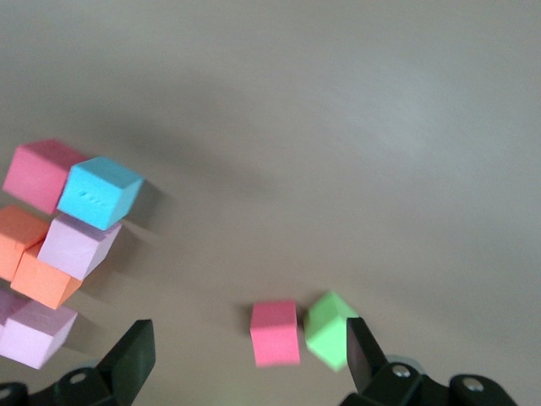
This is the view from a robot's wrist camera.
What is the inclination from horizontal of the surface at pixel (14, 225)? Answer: Approx. 90°
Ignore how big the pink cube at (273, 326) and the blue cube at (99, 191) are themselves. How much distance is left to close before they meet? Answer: Approx. 212 mm
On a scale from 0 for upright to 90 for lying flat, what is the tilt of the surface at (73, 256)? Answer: Approx. 88°
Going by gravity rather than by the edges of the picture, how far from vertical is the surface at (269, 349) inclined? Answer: Approx. 88°
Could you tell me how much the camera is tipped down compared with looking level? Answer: Approx. 72°
